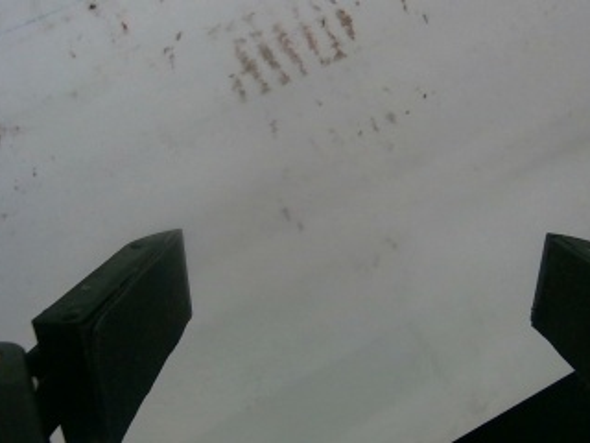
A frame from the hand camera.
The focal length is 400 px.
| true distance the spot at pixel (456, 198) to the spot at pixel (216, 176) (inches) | 5 |
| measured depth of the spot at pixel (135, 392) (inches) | 3 |
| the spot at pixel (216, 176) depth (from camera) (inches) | 8 |
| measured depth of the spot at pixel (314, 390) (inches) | 9 |
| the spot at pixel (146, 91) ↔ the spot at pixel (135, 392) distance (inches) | 7 |
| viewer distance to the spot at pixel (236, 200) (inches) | 8 |
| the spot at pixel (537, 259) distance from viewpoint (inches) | 9 |
